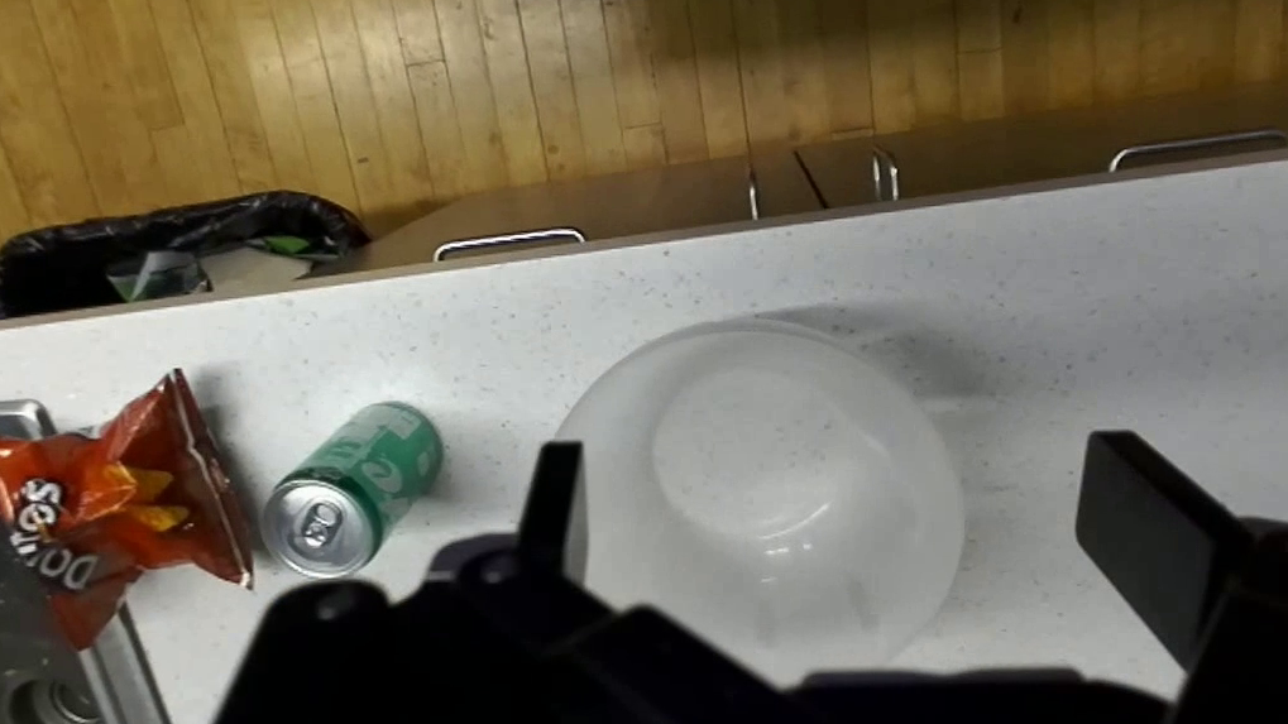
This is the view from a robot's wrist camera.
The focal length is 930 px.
Question: To pick up the green can, how wide is it across? Report lengths in cm.
Answer: 5.3

Question: What's the z-distance of the green can from the camera? Report lengths in cm.
Answer: 43.1

Question: Determine the length of the green can. Report lengths in cm.
Answer: 10.8

